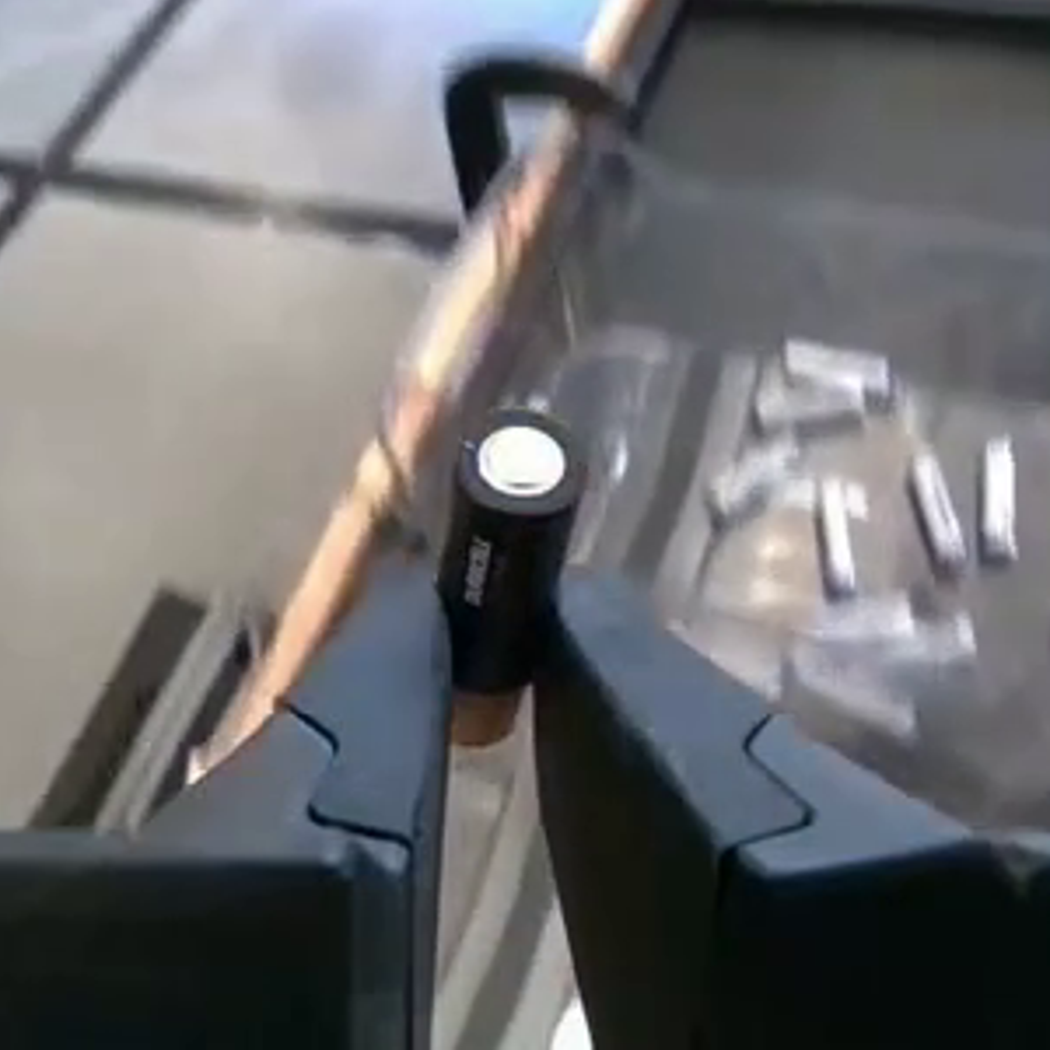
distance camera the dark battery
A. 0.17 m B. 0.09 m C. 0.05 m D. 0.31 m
B. 0.09 m
